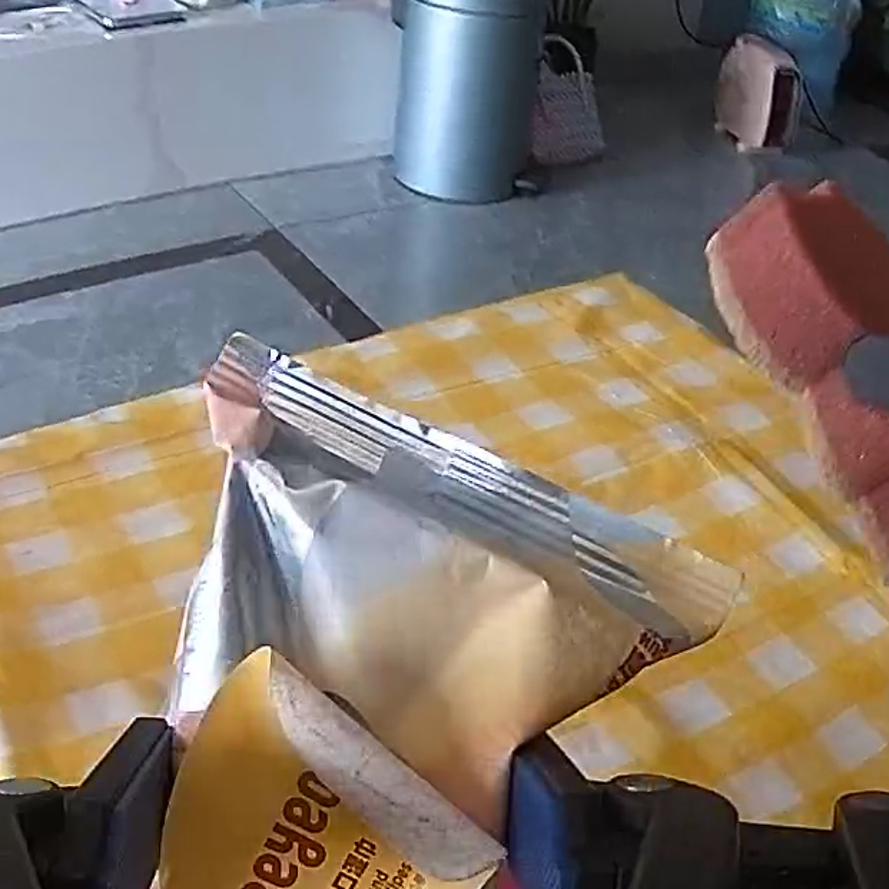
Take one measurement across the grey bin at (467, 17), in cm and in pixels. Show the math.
Actual size ≈ 21.7 cm
Edges: (401, 75), (534, 89)
Size in pixels = √((534 − 401)² + (89 − 75)²) = 134 px
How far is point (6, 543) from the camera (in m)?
0.51
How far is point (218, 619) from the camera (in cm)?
13.6
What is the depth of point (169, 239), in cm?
159.7
